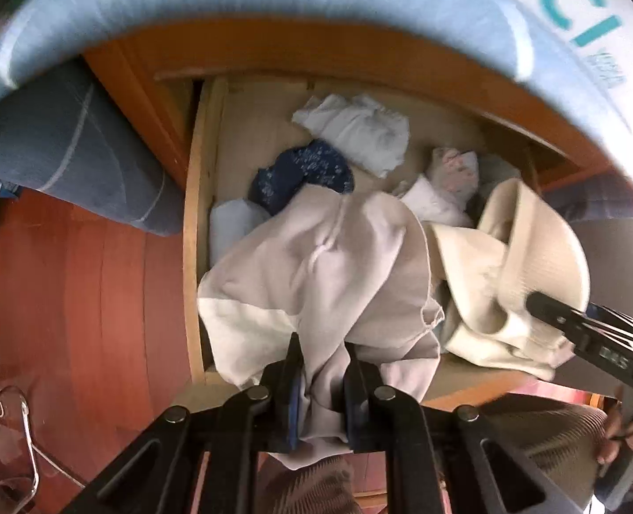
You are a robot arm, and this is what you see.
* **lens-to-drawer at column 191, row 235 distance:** 18.3 centimeters
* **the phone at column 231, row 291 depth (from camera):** Phone not visible
